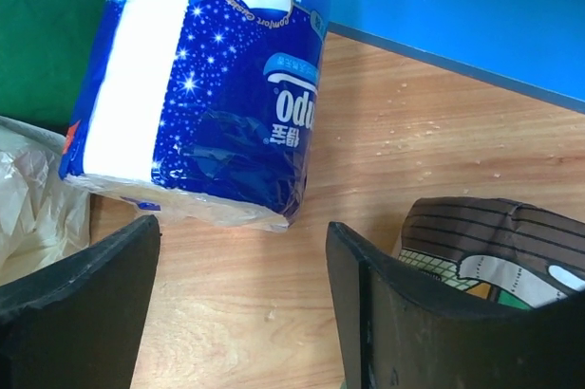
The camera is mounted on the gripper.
Does the end effector need a leftward or rightward shift to align with the blue pack?
left
how far ahead of the gripper tips is the blue pack along its axis
(Unit: centimeters)
2.5 centimeters
